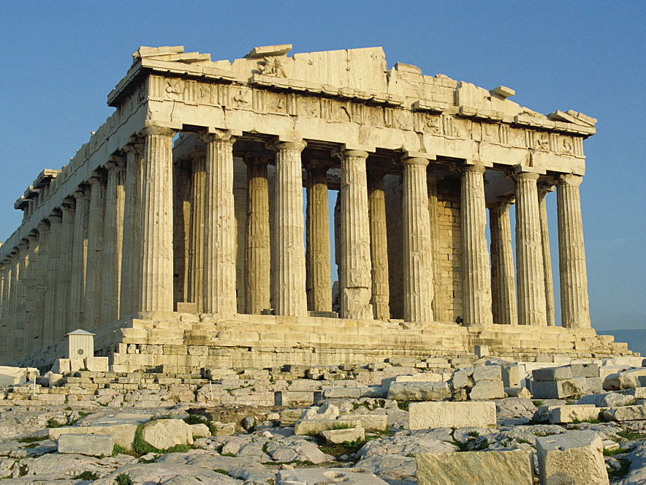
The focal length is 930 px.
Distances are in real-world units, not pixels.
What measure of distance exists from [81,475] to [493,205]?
116ft

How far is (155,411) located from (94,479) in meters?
6.83

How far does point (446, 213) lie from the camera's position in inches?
1746

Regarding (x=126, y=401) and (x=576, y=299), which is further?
(x=576, y=299)

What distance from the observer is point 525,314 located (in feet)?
127

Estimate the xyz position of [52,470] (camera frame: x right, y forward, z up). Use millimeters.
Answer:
(-3897, 13541, -3281)

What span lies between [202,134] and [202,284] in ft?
18.1

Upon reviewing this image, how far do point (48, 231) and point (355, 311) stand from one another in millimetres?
20025

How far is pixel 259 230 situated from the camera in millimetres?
39085

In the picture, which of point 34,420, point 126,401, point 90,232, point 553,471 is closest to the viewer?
point 553,471

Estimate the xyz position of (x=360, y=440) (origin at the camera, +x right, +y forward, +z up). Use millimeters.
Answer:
(609, 15077, -3190)

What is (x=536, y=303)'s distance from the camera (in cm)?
3903

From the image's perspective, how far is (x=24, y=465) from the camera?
13.8 m

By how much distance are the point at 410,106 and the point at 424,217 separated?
4547mm

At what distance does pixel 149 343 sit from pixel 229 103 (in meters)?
9.73

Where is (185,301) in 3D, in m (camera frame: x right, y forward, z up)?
(-5.56, 37.95, -2.37)

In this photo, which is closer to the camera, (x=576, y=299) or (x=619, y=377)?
(x=619, y=377)

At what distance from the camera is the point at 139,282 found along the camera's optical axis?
32.6m

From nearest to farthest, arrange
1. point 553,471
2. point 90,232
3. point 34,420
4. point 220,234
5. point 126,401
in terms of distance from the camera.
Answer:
point 553,471 → point 34,420 → point 126,401 → point 220,234 → point 90,232

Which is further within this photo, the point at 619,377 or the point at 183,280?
the point at 183,280

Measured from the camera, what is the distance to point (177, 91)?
3357 cm

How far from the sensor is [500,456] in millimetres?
11353

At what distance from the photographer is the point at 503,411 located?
17.6 m
